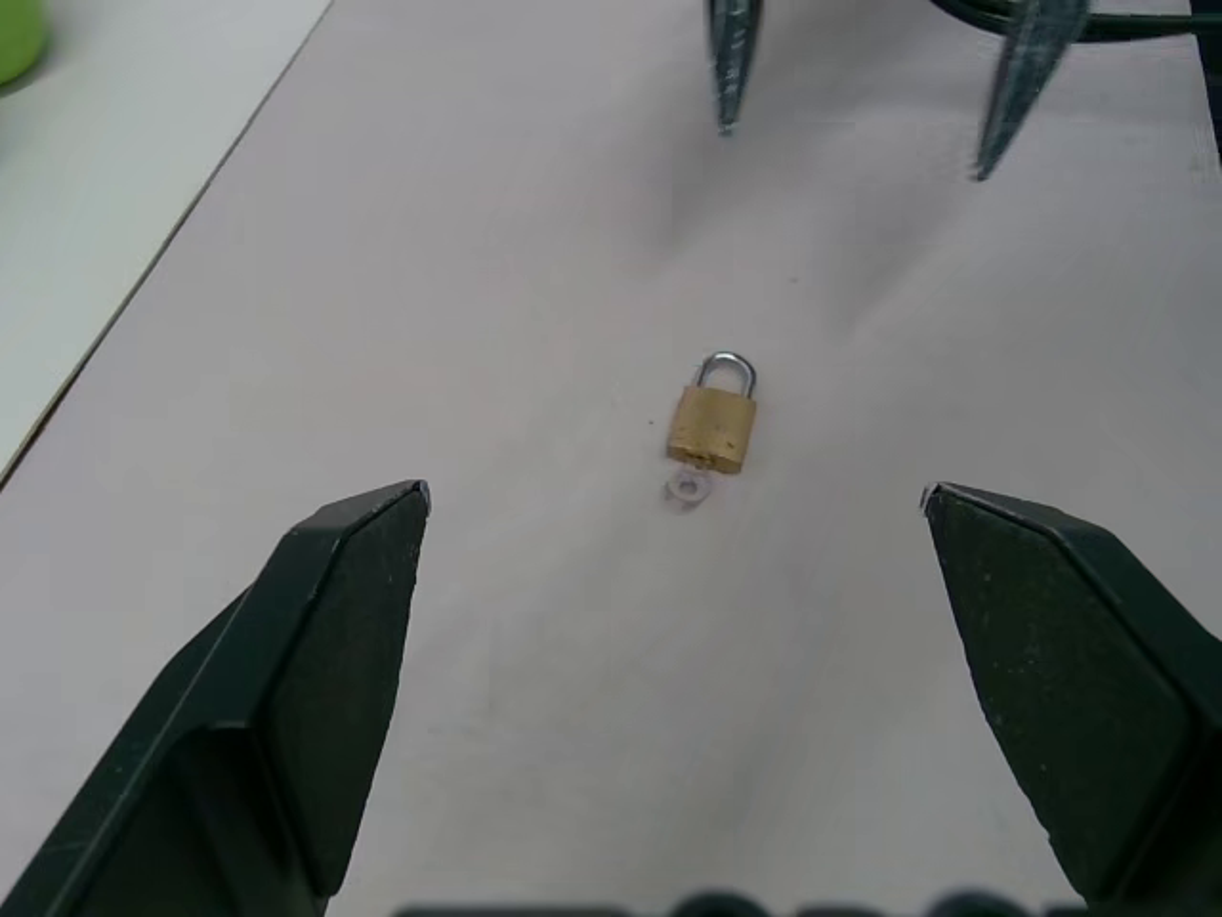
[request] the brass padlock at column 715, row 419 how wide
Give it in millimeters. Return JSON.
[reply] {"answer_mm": 22}
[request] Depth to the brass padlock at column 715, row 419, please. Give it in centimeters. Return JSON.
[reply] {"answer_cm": 22.2}
